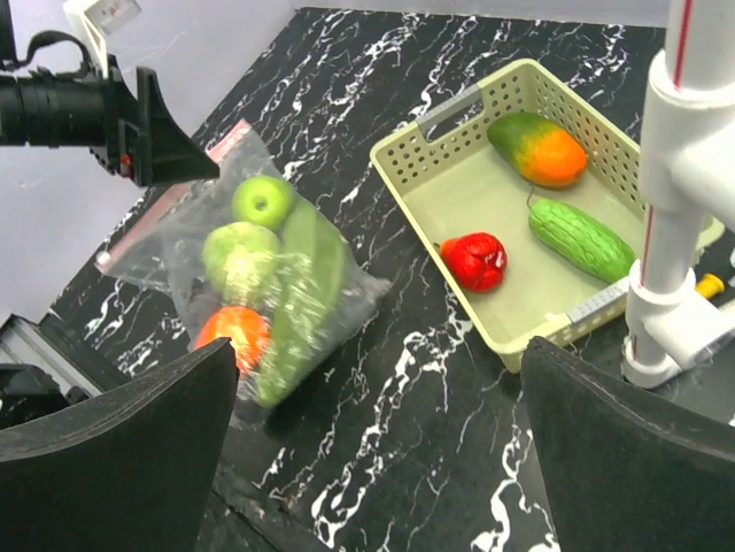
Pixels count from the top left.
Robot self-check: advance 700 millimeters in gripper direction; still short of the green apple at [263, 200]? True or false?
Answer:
False.
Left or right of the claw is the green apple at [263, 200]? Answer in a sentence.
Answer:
Pretty sure it's left.
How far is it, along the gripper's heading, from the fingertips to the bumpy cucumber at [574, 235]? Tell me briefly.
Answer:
The bumpy cucumber at [574, 235]: 248 millimeters.
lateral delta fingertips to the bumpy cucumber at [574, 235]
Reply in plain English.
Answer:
183 millimeters to the right to line up with the bumpy cucumber at [574, 235].
